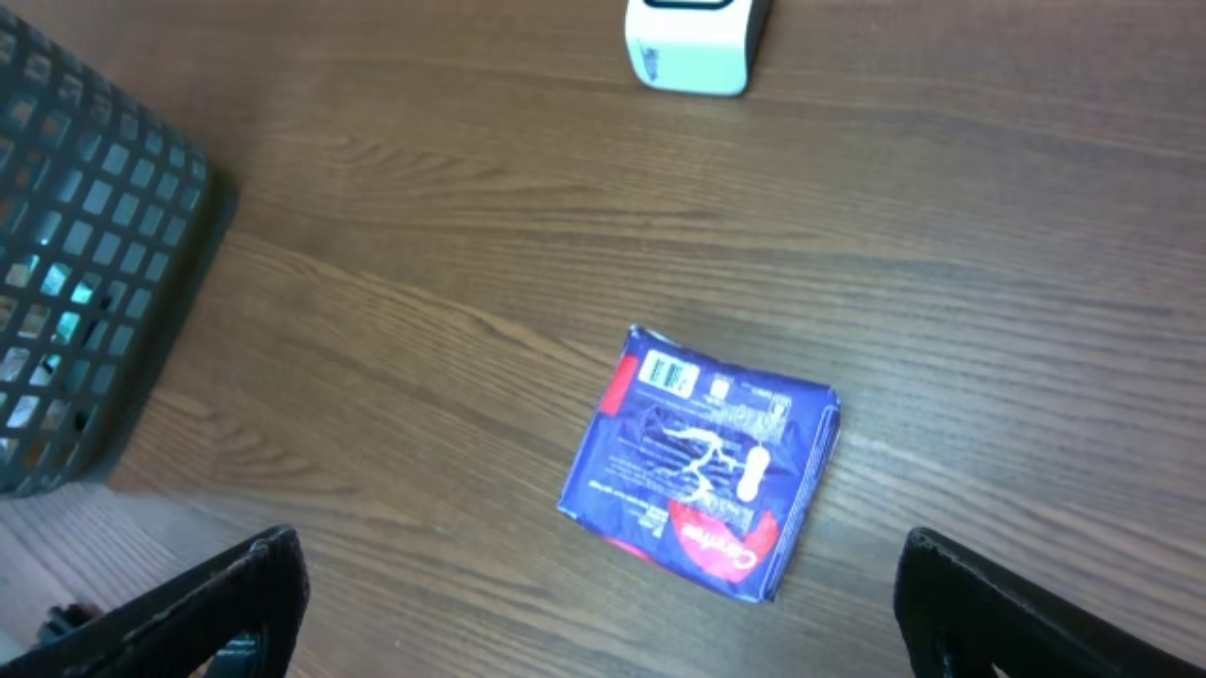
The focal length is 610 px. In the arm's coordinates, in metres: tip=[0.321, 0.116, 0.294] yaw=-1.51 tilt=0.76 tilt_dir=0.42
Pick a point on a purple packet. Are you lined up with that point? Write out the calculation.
Purple packet: at (709, 439)
Spot straight below the gripper: (748, 525)
Offset right in the image ≈ -0.018 m
Offset up in the image ≈ 0.045 m
Image right, in the arm's axes = (cos(yaw), sin(yaw)) = (cos(-1.51), sin(-1.51)) = (0.061, -0.998)
Image up, in the arm's axes = (-sin(yaw), cos(yaw)) = (0.998, 0.061)
Move = offset right * image right + offset up * image up = -0.018 * (0.061, -0.998) + 0.045 * (0.998, 0.061) = (0.044, 0.021) m
New position = tip + move = (0.321, 0.116) + (0.044, 0.021) = (0.365, 0.137) m
Distance to move = sqrt(0.044^2 + 0.021^2) = 0.049 m
Lined up (within 0.02 m)? 0.049 >= 0.02, so no
